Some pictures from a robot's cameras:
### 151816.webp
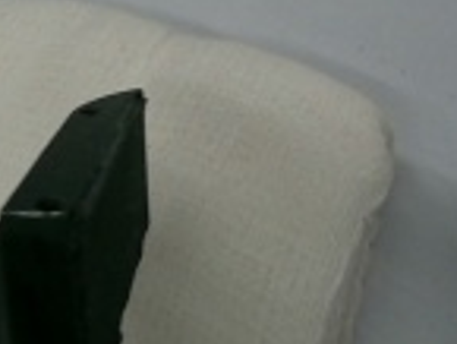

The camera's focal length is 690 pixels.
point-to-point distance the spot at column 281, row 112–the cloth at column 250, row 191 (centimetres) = 2.1
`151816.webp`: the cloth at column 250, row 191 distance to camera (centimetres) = 9.6
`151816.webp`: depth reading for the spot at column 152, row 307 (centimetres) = 9.3
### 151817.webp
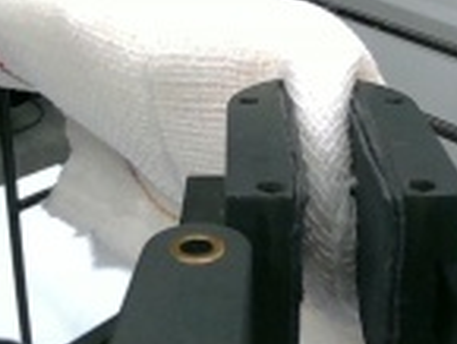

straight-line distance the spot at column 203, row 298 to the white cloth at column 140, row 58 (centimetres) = 7.8
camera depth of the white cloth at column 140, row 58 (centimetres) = 13.2
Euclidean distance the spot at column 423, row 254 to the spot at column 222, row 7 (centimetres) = 7.0
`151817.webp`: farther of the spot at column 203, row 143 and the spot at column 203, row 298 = spot at column 203, row 143
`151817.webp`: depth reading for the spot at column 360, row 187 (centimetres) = 9.2
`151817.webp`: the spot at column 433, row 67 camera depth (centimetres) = 145.6
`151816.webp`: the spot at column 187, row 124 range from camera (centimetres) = 10.5
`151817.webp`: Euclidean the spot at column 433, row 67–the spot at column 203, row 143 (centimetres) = 142.3
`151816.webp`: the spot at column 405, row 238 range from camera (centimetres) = 12.2
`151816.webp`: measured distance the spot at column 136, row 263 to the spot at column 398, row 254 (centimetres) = 5.3
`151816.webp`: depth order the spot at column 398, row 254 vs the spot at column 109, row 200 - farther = spot at column 398, row 254
